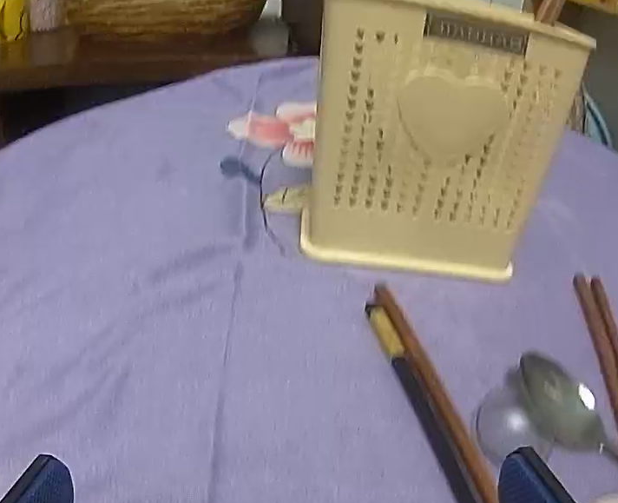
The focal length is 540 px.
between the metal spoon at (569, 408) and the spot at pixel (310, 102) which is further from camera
spot at pixel (310, 102)
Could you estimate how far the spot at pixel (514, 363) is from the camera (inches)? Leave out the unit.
9.9
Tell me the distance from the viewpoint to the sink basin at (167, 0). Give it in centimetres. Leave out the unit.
73.2
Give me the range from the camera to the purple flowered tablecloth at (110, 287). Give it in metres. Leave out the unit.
0.264
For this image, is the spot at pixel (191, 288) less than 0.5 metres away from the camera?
yes
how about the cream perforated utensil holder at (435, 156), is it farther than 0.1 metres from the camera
yes
